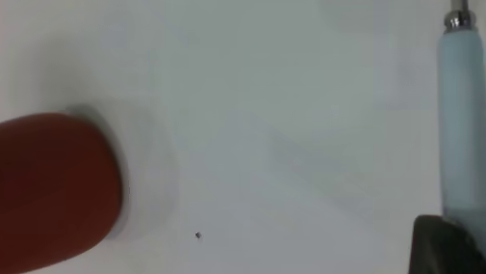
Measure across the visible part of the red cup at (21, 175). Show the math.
True size ≈ 8.7 cm
Opposite edges: (7, 121), (46, 266)
Size in pixels = √((46 - 7)² + (266 - 121)²) = 150 px
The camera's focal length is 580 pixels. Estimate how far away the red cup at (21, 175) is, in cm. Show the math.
Depth = focal length · true size / size in pixels = 580 · 8.7 / 150 = 33.6 cm
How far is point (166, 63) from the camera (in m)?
0.32
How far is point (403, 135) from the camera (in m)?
0.24
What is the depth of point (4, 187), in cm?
30.8
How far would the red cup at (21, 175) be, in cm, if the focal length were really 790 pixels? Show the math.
Depth = focal length · true size / size in pixels = 790 · 8.7 / 150 = 45.8 cm
